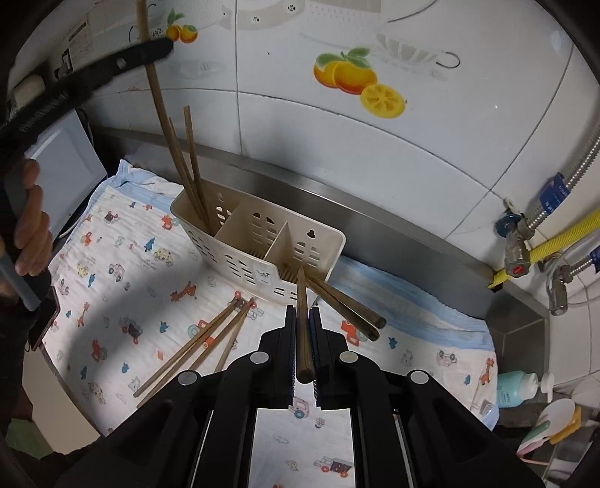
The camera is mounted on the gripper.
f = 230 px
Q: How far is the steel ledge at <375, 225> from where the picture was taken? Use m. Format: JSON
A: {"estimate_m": 0.298}
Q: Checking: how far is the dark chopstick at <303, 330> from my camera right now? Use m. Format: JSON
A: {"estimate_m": 0.106}
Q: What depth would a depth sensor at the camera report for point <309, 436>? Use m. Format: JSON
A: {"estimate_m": 0.248}
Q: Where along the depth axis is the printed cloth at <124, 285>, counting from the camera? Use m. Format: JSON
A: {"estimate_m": 0.320}
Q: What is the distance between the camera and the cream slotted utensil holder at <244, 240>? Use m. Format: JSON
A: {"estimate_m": 0.316}
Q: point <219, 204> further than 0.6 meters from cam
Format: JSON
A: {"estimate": false}
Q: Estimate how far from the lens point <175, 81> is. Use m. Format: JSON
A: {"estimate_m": 0.237}
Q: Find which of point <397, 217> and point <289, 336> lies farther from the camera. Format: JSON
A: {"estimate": "point <397, 217>"}
